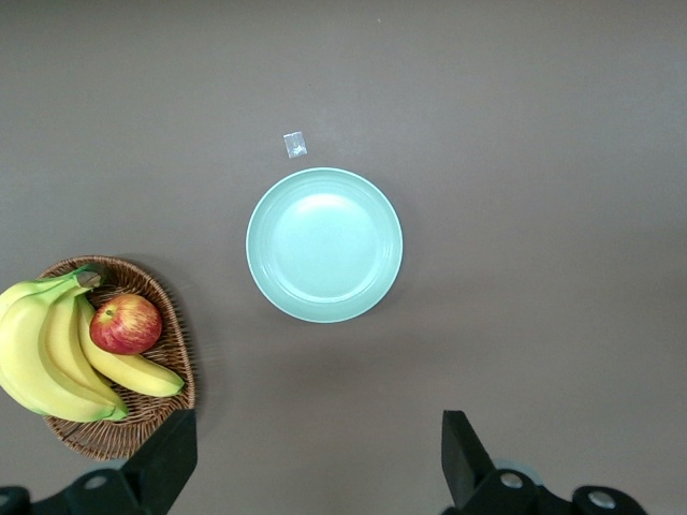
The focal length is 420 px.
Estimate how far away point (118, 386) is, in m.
0.555
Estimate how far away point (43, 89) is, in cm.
52.6
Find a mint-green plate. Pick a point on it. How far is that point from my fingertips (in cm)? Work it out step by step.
Where the fingertips would meet: pixel (320, 419), depth ≈ 16.4 cm
Mint-green plate: pixel (323, 238), depth ≈ 54.5 cm
Ahead = object depth − fingertip depth = 54.5 − 16.4 = 38.1 cm
Right of the fingertips ≈ -2.0 cm
Down from the fingertips ≈ -9.3 cm
Distance = √(ahead² + right² + down²) = √(38.1² + (-2.0)² + (-9.3)²) = 39.3 cm
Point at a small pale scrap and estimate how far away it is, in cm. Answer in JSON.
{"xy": [294, 140], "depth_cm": 53.5}
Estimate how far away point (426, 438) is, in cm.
58.3
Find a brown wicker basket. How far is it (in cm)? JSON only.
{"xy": [101, 440], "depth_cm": 56.3}
